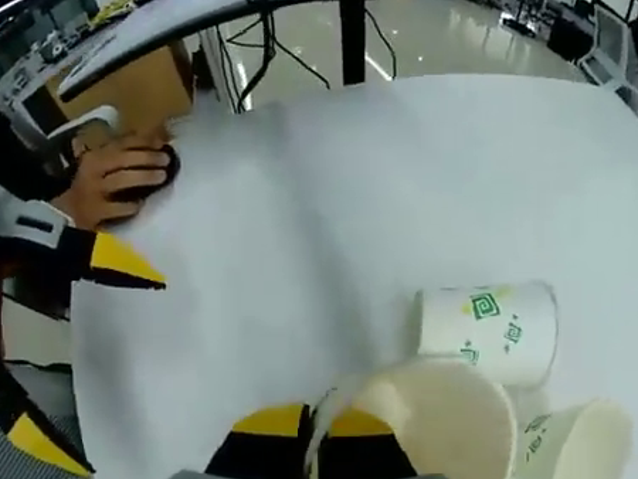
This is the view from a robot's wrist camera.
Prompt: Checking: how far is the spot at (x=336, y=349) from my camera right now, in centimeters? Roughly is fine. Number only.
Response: 19

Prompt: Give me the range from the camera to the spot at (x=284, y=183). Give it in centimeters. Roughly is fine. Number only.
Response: 27

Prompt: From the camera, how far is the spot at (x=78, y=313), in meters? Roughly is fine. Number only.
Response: 0.21

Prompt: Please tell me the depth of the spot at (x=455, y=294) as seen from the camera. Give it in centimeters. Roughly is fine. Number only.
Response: 15

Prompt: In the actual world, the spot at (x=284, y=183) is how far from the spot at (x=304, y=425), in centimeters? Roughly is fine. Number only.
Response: 21

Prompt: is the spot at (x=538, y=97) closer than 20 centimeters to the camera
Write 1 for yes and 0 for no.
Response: 0

